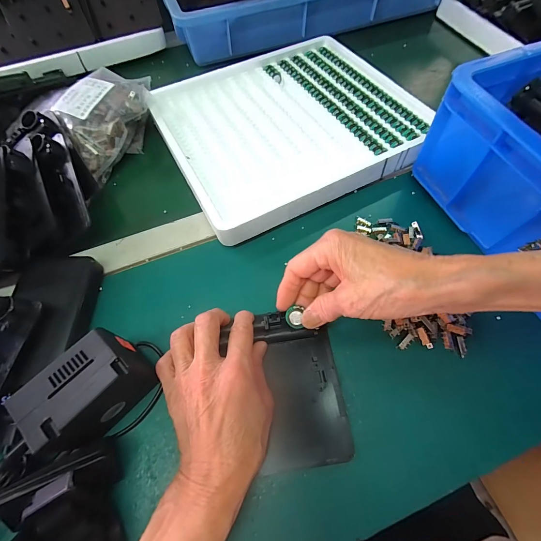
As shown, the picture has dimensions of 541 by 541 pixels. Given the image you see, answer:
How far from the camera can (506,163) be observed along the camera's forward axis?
250 mm

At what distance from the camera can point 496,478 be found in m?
0.910

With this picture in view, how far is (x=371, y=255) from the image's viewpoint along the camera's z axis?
0.197m

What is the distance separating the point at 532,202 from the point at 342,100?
27.3 cm

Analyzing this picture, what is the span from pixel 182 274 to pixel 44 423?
168 mm

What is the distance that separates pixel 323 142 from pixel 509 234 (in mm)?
231

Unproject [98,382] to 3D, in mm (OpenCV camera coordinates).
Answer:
(-119, 78, 203)

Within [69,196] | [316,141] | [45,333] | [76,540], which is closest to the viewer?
[76,540]

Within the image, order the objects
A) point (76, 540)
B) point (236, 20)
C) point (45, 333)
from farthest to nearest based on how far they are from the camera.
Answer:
point (236, 20) > point (45, 333) > point (76, 540)

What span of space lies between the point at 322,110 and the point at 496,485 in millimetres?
1205

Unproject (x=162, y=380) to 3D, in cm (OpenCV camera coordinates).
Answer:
(-9.0, 9.1, 24.3)

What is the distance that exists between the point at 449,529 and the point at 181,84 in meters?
0.742

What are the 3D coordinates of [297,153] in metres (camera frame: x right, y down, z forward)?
(0.036, -0.153, 0.383)

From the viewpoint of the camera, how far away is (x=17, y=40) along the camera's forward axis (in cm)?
47.8

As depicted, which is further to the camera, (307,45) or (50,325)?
(307,45)

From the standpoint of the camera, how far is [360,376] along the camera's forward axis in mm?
265

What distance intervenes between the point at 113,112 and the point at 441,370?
473 mm

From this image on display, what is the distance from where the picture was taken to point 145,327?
0.289m

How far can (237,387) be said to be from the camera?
21.0 centimetres

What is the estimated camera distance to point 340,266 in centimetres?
20.9

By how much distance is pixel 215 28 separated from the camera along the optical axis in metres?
0.462

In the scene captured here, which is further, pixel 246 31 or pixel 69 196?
pixel 246 31

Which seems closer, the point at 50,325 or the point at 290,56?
the point at 50,325
